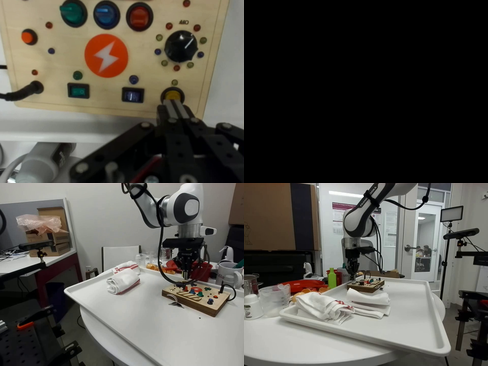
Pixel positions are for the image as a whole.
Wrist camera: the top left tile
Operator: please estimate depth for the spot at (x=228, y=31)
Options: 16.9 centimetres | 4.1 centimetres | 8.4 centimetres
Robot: 16.9 centimetres
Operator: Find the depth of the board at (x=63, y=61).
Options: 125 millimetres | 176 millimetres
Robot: 176 millimetres
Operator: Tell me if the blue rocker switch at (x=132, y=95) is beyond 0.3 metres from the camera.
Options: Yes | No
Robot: No
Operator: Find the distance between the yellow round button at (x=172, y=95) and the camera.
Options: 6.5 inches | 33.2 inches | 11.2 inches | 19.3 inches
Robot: 6.5 inches
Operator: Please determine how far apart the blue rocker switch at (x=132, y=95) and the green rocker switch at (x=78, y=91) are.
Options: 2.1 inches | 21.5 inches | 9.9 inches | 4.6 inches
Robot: 2.1 inches
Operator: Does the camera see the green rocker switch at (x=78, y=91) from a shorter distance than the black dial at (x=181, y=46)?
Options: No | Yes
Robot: No
